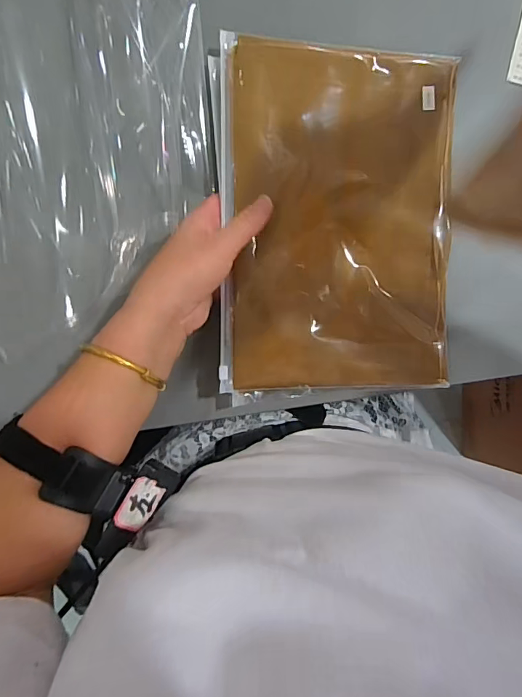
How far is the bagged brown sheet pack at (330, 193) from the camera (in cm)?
37.0
